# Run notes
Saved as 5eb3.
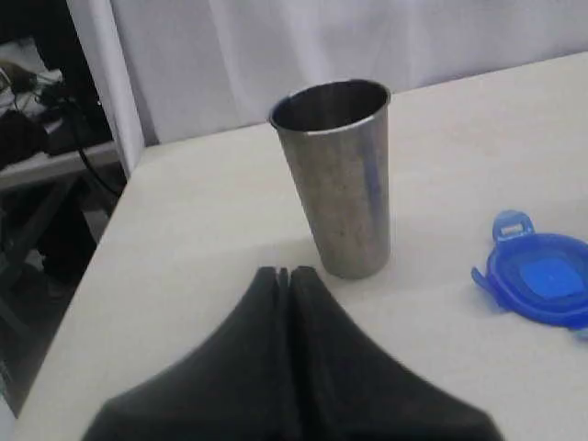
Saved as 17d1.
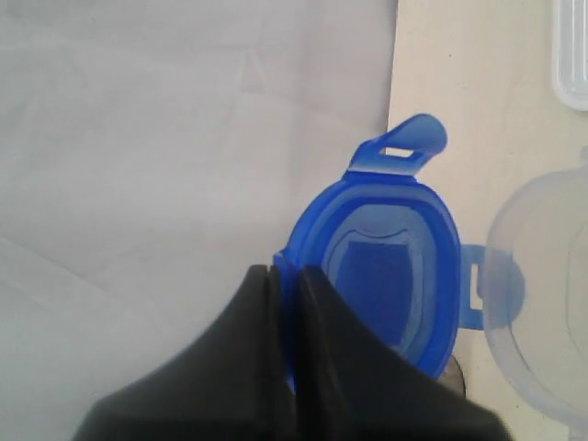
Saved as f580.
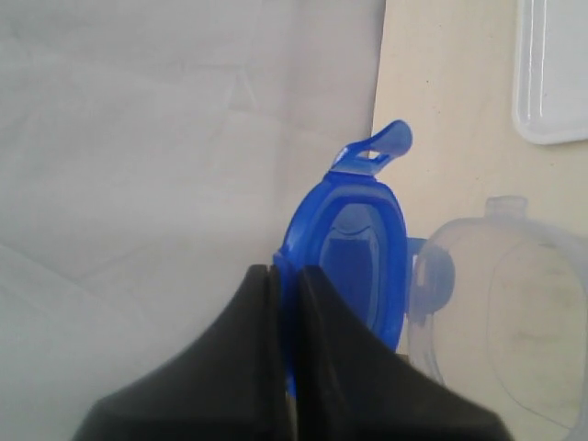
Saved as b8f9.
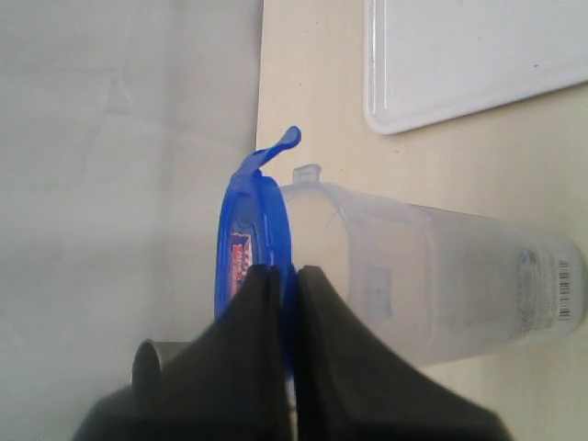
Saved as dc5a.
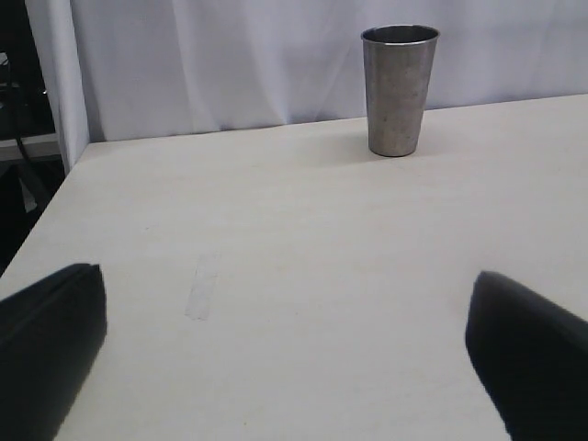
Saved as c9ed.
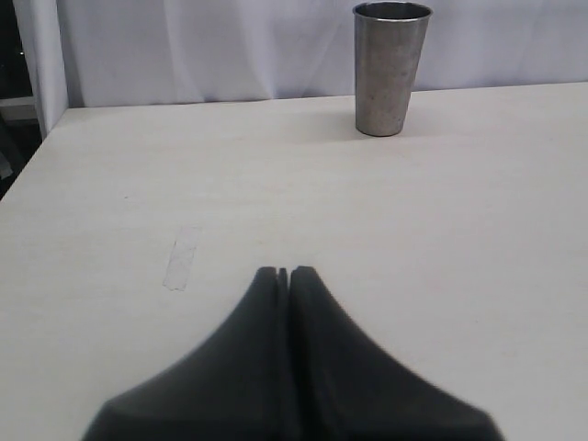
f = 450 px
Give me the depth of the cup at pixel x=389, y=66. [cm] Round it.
50 cm

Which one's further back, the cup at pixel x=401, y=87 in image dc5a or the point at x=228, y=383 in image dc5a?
the cup at pixel x=401, y=87 in image dc5a

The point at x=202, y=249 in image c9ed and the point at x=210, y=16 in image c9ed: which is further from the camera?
the point at x=210, y=16 in image c9ed

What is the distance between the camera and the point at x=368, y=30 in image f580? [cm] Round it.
54 cm

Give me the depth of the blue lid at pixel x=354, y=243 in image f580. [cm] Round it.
16 cm

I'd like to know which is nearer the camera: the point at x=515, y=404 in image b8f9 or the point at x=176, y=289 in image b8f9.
the point at x=515, y=404 in image b8f9

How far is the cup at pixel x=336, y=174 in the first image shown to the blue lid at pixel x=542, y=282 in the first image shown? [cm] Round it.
17 cm

